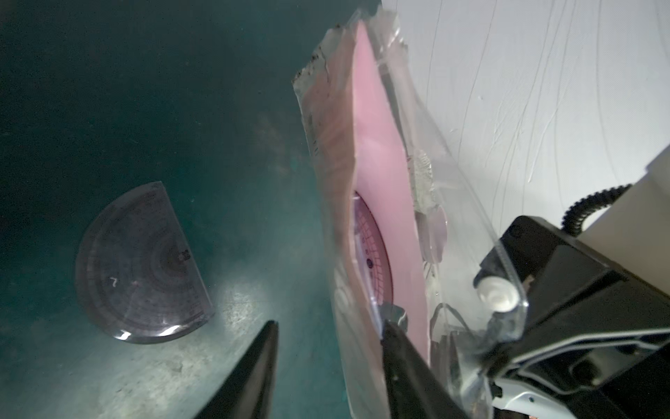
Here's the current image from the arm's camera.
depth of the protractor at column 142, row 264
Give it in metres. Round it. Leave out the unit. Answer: 0.14
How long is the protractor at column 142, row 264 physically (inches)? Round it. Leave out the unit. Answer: 3
